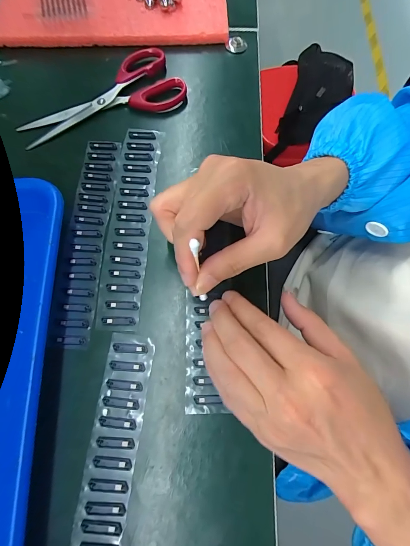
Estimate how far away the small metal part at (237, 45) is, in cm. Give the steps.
Edges: (225, 45), (247, 45)
True size ≈ 2.5 cm
Apparent size = 247 - 225 = 22 px
Focal length ≈ 290 px
Distance from the camera = focal length · true size / apparent size = 290 · 2.5 / 22 = 33.0 cm
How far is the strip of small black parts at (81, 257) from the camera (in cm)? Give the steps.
Edges: (101, 141), (67, 348)
True size ≈ 18.9 cm
Apparent size = √((101 - 67)² + (348 - 141)²) = 210 px
Distance from the camera = focal length · true size / apparent size = 290 · 18.9 / 210 = 26.1 cm
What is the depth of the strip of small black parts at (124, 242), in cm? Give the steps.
Edges: (143, 130), (114, 330)
True size ≈ 18.5 cm
Apparent size = √((143 - 114)² + (330 - 130)²) = 202 px
Distance from the camera = focal length · true size / apparent size = 290 · 18.5 / 202 = 26.6 cm
